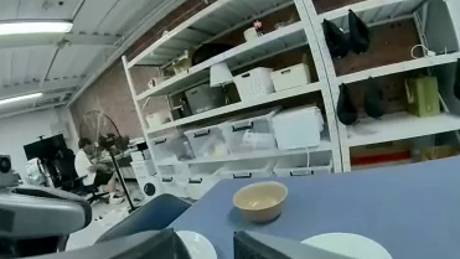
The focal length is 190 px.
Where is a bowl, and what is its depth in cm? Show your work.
Location: (259, 201)
Endpoints: (233, 201), (283, 201)
Apparent span = 283 - 233 = 50 px
Physical span ≈ 11.2 cm
Distance from the camera = focal length · physical span / apparent span = 190 · 11.2 / 50 = 42.6 cm
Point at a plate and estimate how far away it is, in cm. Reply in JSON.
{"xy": [353, 245], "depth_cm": 21.2}
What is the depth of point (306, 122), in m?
1.14
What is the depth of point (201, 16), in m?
1.40
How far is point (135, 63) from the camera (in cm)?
204.1
